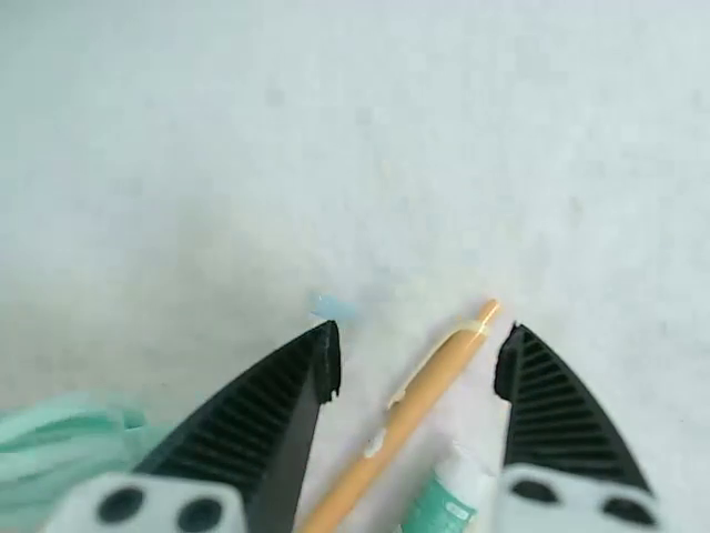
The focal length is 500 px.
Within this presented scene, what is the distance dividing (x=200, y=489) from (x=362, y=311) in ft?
0.477

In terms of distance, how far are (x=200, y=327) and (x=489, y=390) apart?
134mm

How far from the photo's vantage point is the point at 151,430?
224mm

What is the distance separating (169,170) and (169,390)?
111 mm

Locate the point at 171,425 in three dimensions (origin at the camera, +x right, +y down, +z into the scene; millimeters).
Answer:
(-88, 72, 228)

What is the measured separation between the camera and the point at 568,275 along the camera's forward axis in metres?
0.205

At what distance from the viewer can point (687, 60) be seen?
213 mm

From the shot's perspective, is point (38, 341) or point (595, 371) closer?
point (595, 371)

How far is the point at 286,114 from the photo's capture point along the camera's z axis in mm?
252

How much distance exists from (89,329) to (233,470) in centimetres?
20.1

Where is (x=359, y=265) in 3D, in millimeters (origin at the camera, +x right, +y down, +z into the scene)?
(-2, 0, 225)

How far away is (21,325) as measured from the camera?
0.855ft

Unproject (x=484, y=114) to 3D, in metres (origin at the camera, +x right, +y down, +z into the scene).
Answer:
(0.054, -0.069, 0.228)

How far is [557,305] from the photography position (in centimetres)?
20.3

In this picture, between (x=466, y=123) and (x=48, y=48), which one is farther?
(x=48, y=48)

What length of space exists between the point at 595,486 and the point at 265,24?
0.266 m

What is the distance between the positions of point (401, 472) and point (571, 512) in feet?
0.460

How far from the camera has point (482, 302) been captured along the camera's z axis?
0.689ft

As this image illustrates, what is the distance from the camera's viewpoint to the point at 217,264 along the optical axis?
0.241 metres

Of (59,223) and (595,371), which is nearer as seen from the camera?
(595,371)

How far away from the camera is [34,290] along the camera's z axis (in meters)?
0.264
